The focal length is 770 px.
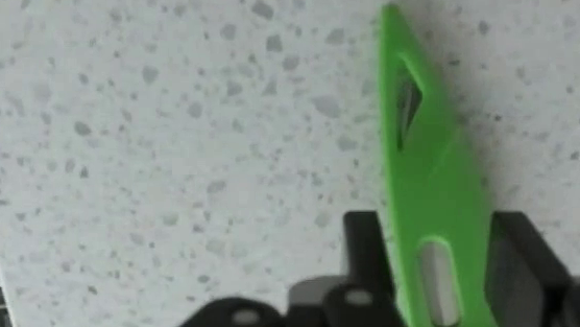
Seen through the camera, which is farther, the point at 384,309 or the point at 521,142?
the point at 521,142

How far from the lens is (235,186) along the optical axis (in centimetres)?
19.4

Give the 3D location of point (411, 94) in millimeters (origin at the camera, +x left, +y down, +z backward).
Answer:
(-29, -16, -183)

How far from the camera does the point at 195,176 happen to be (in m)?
0.19

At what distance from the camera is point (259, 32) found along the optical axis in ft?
0.60

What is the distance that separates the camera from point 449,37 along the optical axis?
0.18m

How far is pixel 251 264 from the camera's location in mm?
201

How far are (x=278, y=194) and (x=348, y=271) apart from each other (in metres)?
0.05

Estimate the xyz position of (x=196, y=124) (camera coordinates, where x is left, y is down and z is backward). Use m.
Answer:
(0.023, -0.009, -0.188)

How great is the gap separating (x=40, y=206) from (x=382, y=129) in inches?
3.47

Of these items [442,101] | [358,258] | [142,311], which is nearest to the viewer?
[358,258]

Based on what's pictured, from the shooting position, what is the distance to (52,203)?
0.19 meters

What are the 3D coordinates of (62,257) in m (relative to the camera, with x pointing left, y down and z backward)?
(0.059, 0.024, -0.198)

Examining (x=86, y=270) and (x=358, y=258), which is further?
(x=86, y=270)

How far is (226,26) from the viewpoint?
181 mm

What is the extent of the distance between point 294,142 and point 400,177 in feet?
0.09

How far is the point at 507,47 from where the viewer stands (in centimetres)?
18.5

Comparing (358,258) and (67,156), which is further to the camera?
(67,156)

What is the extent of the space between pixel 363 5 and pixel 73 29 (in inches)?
2.68

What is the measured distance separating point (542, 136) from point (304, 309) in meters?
0.09

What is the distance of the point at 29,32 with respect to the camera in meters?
0.18

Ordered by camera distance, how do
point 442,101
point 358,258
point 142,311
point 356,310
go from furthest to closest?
point 142,311 > point 442,101 > point 358,258 > point 356,310
